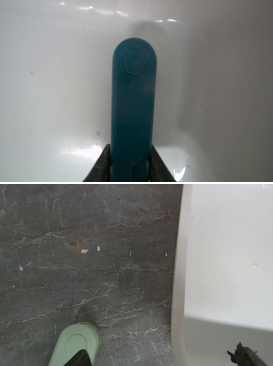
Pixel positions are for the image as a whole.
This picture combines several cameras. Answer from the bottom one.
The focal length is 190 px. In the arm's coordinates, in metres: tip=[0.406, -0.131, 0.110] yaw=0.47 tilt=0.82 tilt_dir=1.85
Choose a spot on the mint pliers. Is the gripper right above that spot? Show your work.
Mint pliers: pixel (76, 343)
Going straight down, the gripper lands at: (145, 346)
Error right in the image ≈ -0.058 m
Error up in the image ≈ 0.006 m
Image right, in the arm's axes = (cos(yaw), sin(yaw)) = (cos(0.47), sin(0.47)) = (0.892, 0.453)
Image up, in the arm's axes = (-sin(yaw), cos(yaw)) = (-0.453, 0.892)
Move = error right * image right + error up * image up = -0.058 * (0.892, 0.453) + 0.006 * (-0.453, 0.892) = (-0.054, -0.021) m
Goal = tip + move = (0.406, -0.131) + (-0.054, -0.021) = (0.352, -0.152) m
Length of the move = sqrt((-0.054)^2 + (-0.021)^2) = 0.058 m
Lined up (within 0.02 m)? 0.058 >= 0.02, so no
